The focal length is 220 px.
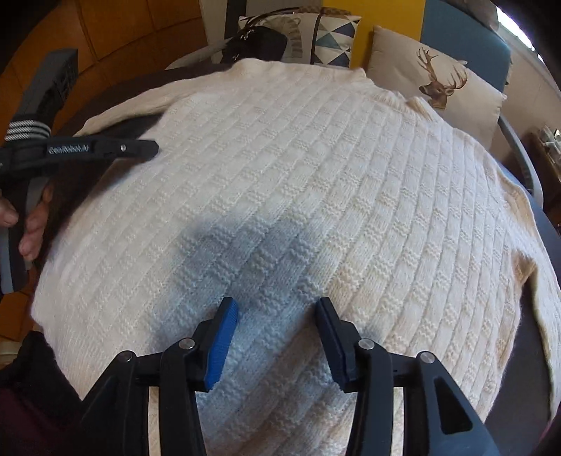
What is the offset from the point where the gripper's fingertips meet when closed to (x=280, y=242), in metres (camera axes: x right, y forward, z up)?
(0.001, 0.001, 0.038)

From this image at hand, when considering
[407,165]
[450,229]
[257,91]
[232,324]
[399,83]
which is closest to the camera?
[232,324]

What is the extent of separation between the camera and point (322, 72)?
0.238m

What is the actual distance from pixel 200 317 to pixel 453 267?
0.169 m

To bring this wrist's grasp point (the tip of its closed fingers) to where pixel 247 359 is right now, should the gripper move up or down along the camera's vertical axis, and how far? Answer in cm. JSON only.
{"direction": "down", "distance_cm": 2.4}

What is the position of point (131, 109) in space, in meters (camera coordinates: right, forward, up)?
(-0.246, 0.250, 0.229)

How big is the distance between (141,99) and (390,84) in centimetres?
67.2

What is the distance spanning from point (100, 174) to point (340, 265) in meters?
0.278

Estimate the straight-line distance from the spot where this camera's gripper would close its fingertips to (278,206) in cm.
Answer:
6.2

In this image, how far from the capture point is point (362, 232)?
0.128 meters

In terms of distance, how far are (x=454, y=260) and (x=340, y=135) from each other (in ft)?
0.461

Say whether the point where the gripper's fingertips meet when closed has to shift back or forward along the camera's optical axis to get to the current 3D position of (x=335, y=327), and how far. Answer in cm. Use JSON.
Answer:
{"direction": "back", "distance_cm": 4.2}

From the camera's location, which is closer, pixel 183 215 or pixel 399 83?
pixel 183 215

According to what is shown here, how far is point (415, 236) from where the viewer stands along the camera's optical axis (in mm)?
124

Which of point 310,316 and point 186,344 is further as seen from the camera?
point 310,316

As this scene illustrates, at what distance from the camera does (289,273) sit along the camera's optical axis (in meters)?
0.123

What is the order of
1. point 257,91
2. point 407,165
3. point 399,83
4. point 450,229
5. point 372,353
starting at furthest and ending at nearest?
point 399,83 > point 257,91 > point 407,165 > point 450,229 > point 372,353

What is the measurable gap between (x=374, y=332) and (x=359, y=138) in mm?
161

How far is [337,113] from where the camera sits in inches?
7.42

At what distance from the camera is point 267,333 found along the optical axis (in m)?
0.109

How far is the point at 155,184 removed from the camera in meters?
0.162

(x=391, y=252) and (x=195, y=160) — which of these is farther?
(x=195, y=160)

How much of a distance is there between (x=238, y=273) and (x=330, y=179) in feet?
0.300

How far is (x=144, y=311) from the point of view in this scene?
0.118 m

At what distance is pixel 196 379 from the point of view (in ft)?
0.204

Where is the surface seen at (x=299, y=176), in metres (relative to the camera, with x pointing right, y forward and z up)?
(0.017, 0.149, 0.049)

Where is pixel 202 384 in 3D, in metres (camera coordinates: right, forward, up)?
(-0.026, 0.062, -0.049)
